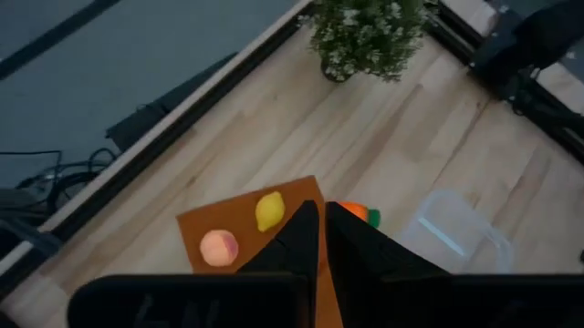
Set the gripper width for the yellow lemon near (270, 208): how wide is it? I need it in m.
0.04 meters.
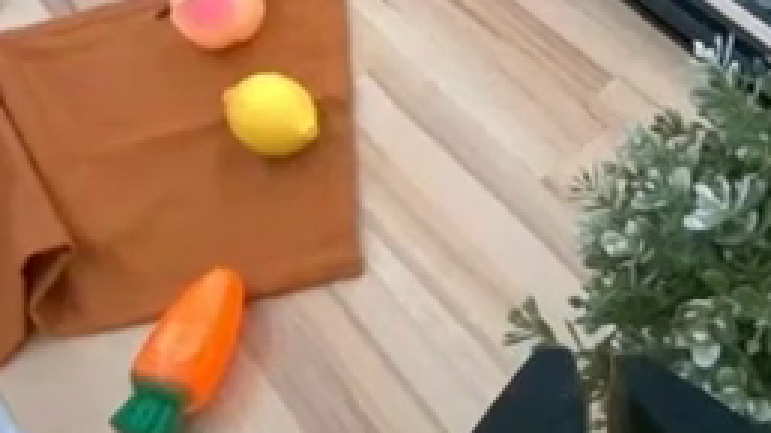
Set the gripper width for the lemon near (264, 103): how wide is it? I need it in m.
0.04 meters.
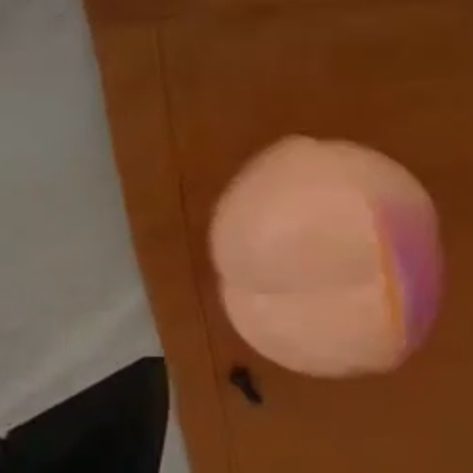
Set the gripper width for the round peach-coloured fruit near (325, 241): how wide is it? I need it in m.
0.05 meters.
